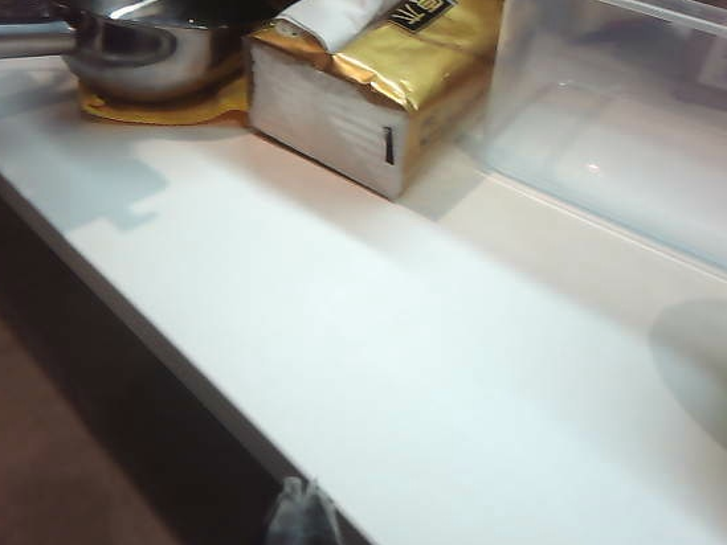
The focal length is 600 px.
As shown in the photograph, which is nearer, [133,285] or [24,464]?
[133,285]

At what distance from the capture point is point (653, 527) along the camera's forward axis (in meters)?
0.187

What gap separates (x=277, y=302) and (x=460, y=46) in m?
0.155

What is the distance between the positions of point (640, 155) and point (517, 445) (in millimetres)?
155

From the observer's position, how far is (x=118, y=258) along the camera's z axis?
25.8 cm

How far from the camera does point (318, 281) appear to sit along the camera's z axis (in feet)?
0.837

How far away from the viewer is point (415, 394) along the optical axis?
21.6 cm

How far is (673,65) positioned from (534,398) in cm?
15.0

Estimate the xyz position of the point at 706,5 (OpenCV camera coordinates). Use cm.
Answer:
(13.1, -10.2, 23.3)

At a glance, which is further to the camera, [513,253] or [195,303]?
[513,253]

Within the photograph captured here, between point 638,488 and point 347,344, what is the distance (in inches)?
4.29

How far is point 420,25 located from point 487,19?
0.043 meters

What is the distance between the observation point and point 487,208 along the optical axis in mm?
295

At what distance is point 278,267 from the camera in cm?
25.9

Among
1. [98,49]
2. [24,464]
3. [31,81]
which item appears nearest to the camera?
[98,49]

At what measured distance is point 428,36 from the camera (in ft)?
0.955

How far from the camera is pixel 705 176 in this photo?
267mm

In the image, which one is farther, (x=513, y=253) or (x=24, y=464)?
(x=24, y=464)

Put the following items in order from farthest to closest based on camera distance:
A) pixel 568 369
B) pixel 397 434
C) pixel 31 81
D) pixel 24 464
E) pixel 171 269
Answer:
pixel 24 464, pixel 31 81, pixel 171 269, pixel 568 369, pixel 397 434

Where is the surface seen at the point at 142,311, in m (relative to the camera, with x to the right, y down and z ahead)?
(-0.088, 0.016, 0.239)

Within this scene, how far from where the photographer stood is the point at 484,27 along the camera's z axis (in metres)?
0.309

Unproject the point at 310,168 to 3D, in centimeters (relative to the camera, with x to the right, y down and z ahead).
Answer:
(-2.7, -5.4, 31.1)

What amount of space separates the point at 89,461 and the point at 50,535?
0.321ft
